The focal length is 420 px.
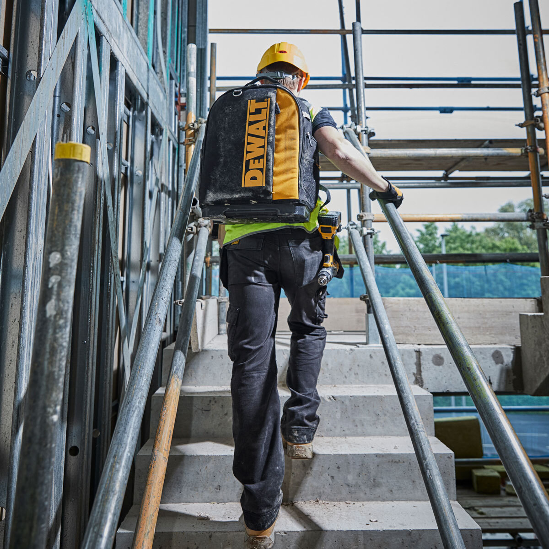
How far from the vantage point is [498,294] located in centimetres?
1034

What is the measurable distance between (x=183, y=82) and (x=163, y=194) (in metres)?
1.81

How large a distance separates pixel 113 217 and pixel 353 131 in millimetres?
1838

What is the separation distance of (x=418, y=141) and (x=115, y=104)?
398cm

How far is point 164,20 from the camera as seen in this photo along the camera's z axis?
3.80m

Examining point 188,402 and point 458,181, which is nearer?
point 188,402

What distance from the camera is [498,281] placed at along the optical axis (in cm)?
1021

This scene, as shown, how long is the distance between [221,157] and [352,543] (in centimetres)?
174

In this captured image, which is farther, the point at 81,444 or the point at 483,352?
the point at 483,352

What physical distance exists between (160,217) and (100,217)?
134 cm

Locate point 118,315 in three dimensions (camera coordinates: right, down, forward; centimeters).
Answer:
(-99, 26, 267)

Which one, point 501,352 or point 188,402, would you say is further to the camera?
point 501,352

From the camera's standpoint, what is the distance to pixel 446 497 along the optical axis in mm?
1531

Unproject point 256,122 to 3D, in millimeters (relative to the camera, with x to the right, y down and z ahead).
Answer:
(-69, -592, 1638)

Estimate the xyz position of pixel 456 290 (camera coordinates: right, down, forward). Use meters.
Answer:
(4.51, 0.39, 10.41)

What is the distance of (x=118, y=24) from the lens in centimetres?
246

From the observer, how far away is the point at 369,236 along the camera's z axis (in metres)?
3.11

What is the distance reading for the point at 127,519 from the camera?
75.3 inches

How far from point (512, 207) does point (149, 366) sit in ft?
213

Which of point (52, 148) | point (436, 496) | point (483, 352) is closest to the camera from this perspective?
point (436, 496)

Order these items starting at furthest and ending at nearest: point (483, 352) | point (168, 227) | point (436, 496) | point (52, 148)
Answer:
point (168, 227) → point (483, 352) → point (52, 148) → point (436, 496)

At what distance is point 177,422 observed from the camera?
2.36 meters

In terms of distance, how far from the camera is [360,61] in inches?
136
